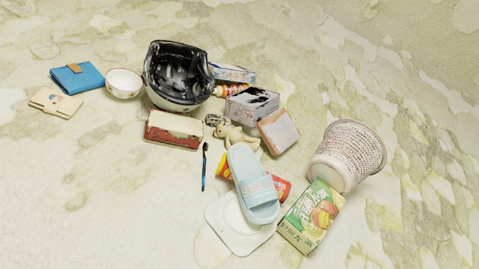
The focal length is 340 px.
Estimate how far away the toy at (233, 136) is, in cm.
110.8
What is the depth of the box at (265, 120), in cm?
119.8
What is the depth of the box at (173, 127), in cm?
101.4
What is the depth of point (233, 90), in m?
1.255
